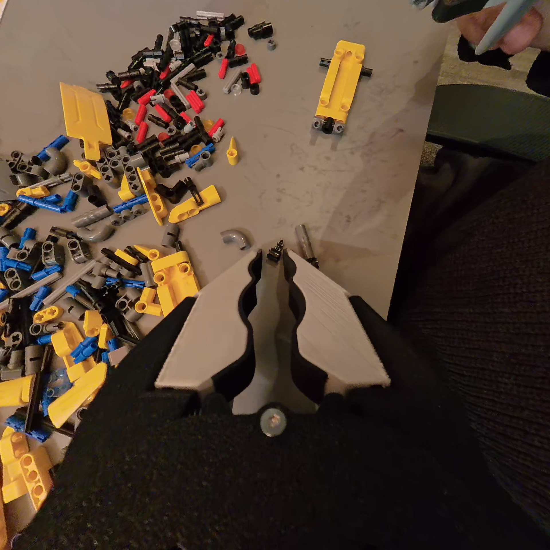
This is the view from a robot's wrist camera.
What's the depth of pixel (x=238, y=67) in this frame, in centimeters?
roughly 18.8 centimeters
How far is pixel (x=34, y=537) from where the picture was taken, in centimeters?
roughly 4.0 centimeters
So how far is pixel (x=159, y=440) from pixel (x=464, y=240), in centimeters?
roughly 23.3 centimeters
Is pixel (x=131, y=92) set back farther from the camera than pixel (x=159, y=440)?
yes
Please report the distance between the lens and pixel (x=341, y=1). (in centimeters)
roughly 20.2 centimeters
